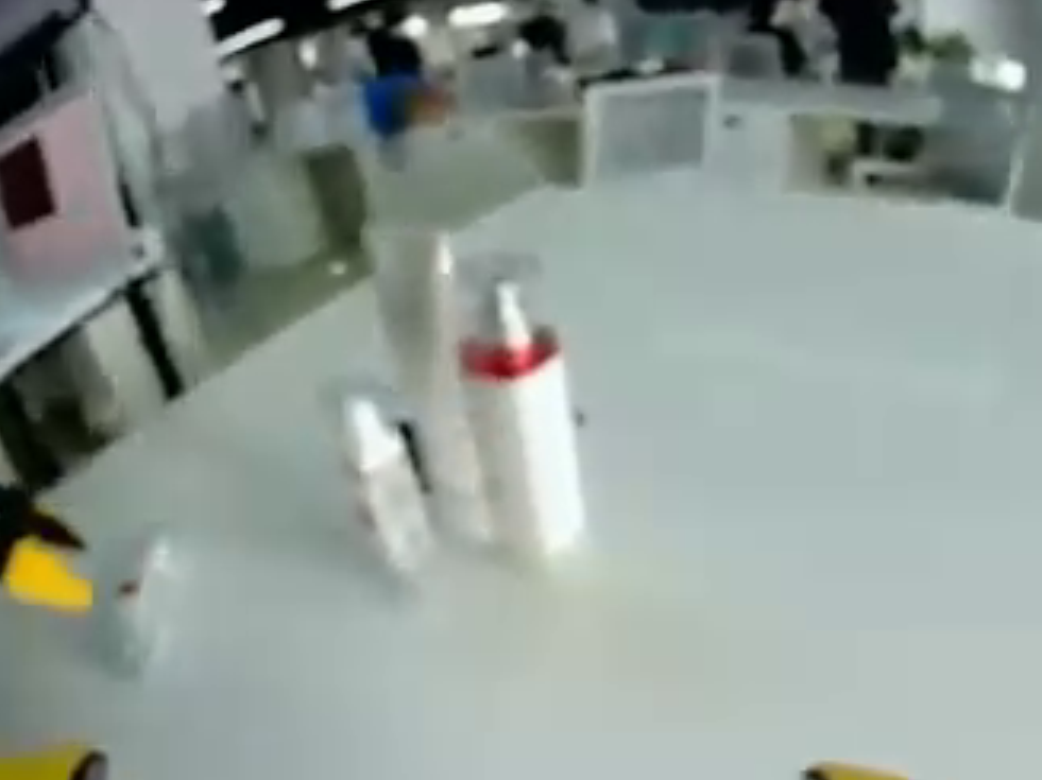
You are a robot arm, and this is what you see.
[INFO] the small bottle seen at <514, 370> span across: 5 cm.
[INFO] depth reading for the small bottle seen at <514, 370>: 30 cm.
